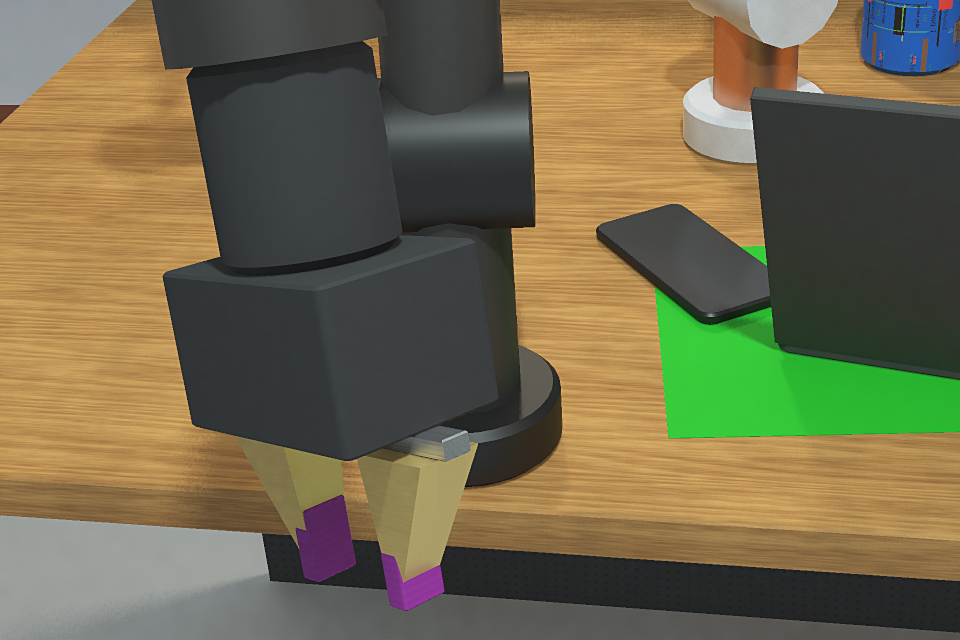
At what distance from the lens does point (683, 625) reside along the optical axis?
1957mm

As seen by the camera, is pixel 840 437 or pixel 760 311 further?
pixel 760 311

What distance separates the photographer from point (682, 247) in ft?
3.30

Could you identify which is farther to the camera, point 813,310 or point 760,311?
point 760,311

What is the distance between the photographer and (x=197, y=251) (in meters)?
1.07

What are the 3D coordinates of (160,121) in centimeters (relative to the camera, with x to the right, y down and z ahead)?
(-26.8, -16.7, 127.2)

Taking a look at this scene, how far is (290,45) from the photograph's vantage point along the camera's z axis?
14.92 inches

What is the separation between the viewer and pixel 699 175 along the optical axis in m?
1.12

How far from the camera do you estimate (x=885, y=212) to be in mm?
776

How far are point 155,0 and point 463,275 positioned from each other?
10.7cm

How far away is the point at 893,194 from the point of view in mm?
763

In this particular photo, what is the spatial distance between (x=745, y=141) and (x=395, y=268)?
0.76 metres

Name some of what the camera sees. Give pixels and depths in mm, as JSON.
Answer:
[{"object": "phone", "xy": [690, 262], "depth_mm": 989}]

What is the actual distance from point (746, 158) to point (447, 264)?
75.3 cm

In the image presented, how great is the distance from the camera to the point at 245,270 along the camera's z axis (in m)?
0.40

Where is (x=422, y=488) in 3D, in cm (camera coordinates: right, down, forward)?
(-1.5, 4.4, 39.8)

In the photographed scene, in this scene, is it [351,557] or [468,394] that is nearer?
[468,394]
